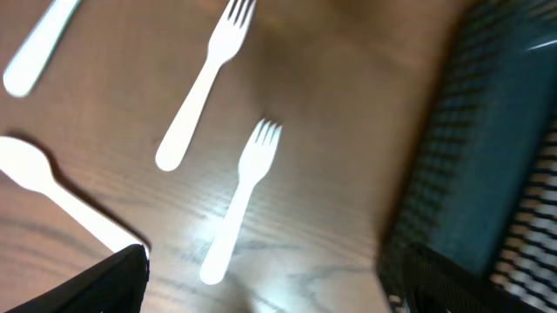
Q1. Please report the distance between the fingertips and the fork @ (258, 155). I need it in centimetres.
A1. Estimated at 16.8 cm.

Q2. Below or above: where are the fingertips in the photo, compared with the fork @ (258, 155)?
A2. In the photo, the fingertips are below the fork @ (258, 155).

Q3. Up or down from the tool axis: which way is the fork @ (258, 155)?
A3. It's down.

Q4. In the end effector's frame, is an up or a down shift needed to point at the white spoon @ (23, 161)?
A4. Move the gripper down.

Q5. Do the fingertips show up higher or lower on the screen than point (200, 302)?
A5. In the image, the fingertips appear higher than point (200, 302).

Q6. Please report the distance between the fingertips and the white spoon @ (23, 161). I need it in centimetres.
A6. Estimated at 27.6 cm.

